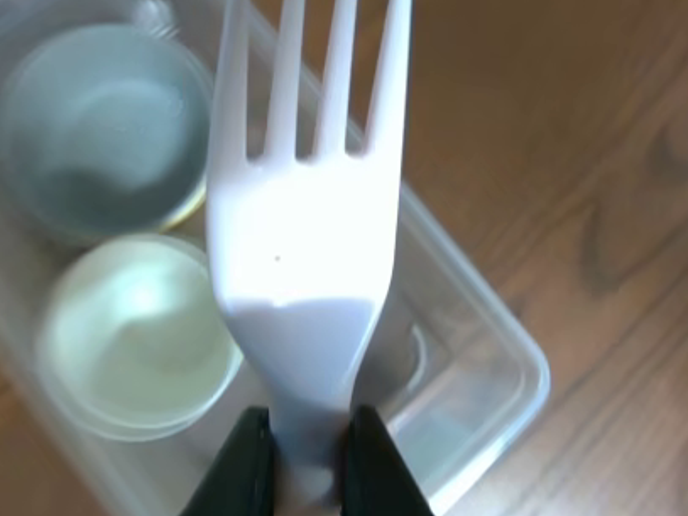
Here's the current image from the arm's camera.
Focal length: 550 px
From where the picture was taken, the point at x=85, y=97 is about 29 centimeters away.
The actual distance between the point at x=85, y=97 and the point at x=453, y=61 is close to 23 centimeters.
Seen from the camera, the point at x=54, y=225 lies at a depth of 28 centimeters.
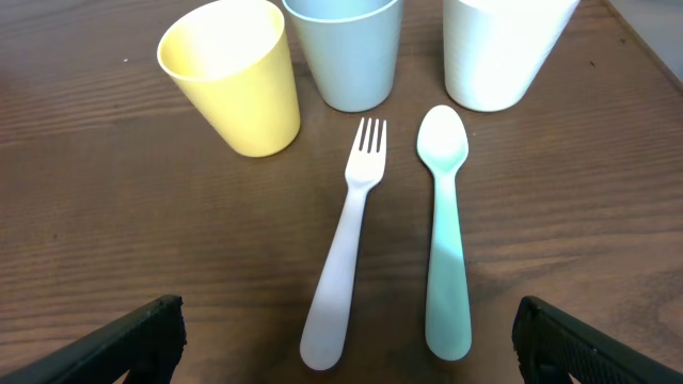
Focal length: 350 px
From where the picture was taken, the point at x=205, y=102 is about 20 centimeters away.
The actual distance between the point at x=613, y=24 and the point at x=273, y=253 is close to 33 centimeters.
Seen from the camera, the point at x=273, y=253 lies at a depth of 21 centimeters.
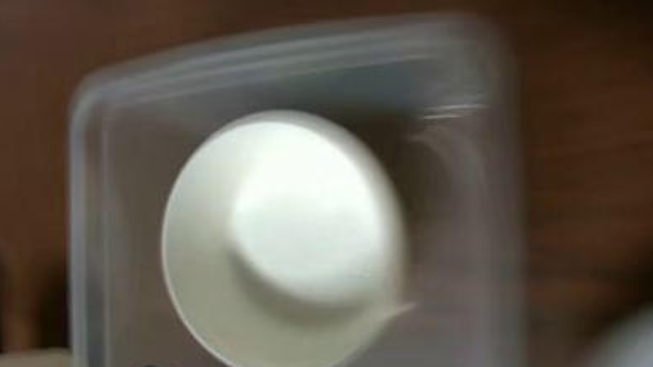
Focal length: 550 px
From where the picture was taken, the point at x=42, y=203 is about 40 centimeters away.
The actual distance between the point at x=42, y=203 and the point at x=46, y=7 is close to 15 centimeters.
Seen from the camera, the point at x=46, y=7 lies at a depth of 41 centimeters.
